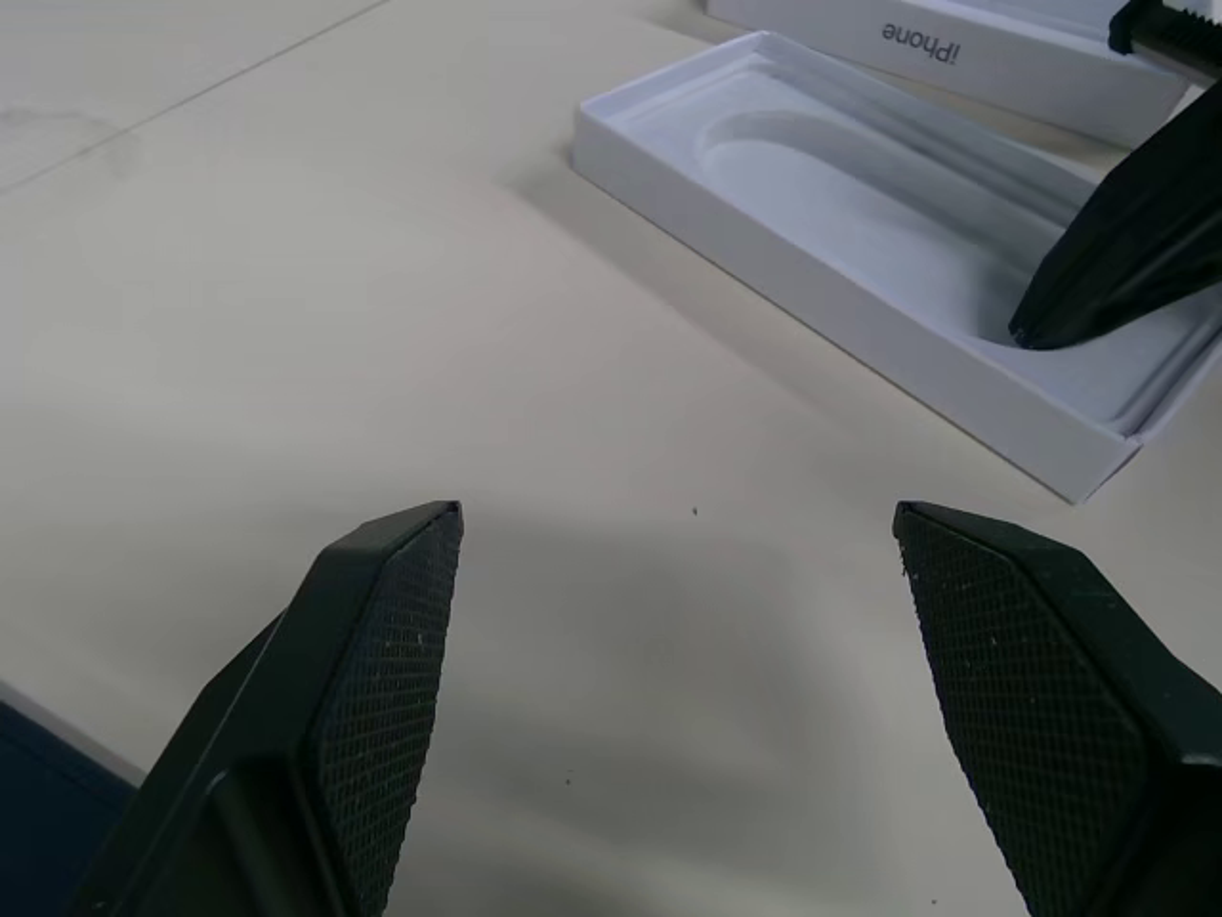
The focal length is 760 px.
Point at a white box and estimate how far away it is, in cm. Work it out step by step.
Pixel: (888, 220)
Edges: (670, 67), (1176, 406)
Size in the image = √((1176 - 670)² + (406 - 67)²) = 609 px
Physical size ≈ 16.5 cm
Distance from the camera = focal length · physical size / size in the image = 760 · 16.5 / 609 = 20.6 cm
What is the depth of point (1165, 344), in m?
0.19
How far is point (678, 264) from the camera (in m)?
0.20
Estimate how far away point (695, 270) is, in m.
0.20
